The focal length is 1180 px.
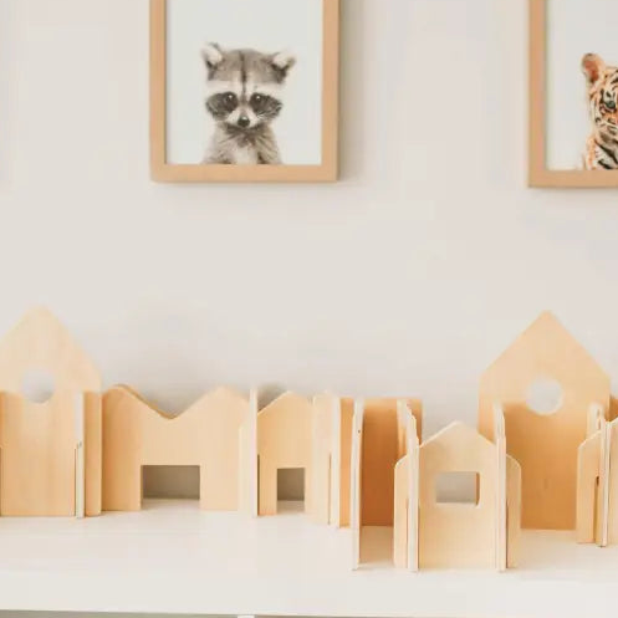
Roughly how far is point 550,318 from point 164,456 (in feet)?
1.66

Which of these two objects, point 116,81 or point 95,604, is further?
point 116,81

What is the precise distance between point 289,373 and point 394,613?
437 mm

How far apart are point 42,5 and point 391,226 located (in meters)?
0.56

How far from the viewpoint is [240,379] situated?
1607mm

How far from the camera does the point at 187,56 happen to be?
1.56m

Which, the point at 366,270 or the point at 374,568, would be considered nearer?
the point at 374,568

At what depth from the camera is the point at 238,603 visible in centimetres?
125

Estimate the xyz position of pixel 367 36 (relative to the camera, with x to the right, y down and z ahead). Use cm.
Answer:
(8, -36, 157)

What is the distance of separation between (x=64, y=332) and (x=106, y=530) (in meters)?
0.25

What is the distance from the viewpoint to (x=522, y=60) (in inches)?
62.1

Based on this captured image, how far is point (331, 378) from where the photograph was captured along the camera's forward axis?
161 cm

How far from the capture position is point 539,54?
156 cm

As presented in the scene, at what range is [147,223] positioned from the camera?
5.21 feet

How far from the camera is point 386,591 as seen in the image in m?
1.25

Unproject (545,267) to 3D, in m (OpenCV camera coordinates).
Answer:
(0.32, -0.06, 1.60)

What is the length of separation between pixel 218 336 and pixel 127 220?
0.66 ft

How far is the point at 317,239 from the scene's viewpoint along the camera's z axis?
5.24 feet

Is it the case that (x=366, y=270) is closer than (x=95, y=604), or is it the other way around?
(x=95, y=604)

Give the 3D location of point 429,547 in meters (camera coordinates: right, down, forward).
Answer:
(0.13, 0.26, 1.30)

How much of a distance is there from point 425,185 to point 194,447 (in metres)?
0.46
